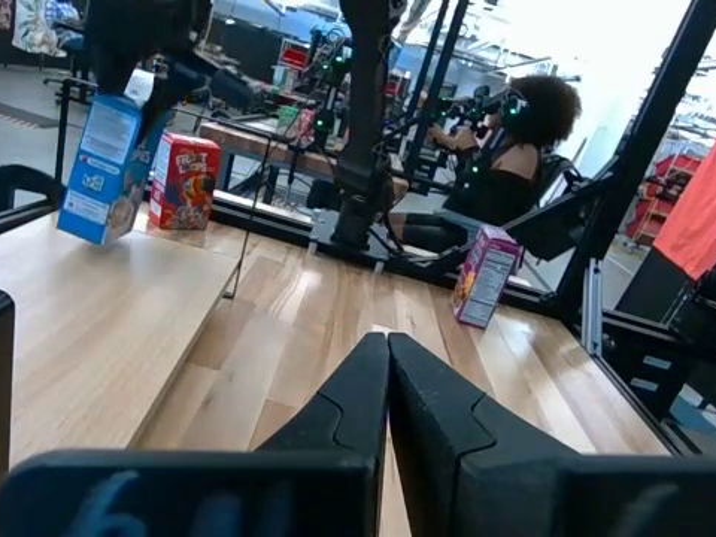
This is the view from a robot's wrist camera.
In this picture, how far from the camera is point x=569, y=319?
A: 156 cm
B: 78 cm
B
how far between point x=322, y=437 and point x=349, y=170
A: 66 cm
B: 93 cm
A
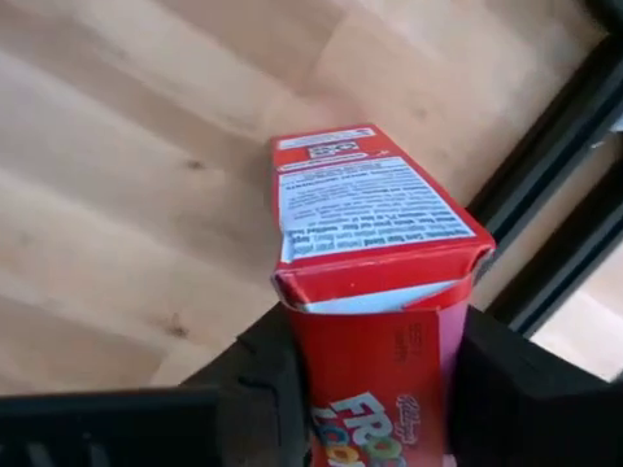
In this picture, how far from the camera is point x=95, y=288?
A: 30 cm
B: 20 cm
B
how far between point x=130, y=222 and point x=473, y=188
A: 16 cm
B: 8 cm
A
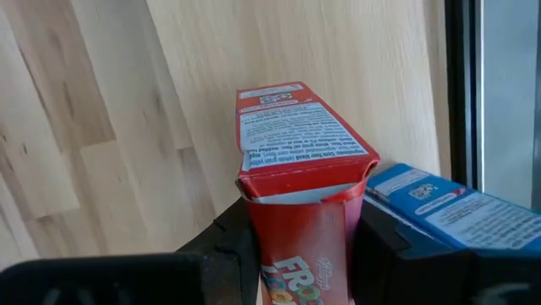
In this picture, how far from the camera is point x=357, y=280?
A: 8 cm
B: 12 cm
A
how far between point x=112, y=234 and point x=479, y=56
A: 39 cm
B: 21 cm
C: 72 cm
A
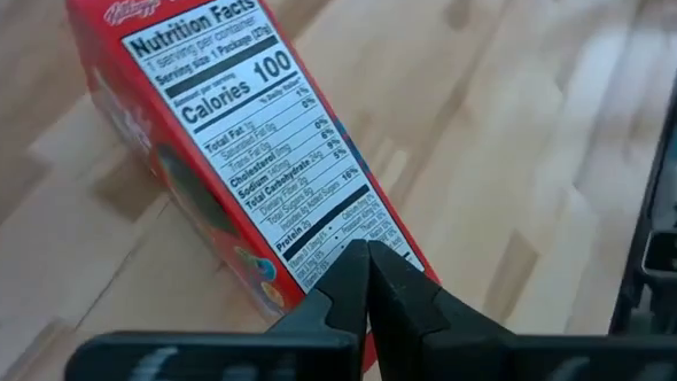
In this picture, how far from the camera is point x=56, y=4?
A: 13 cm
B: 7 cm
A
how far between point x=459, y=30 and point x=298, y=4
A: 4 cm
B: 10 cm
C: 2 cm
B
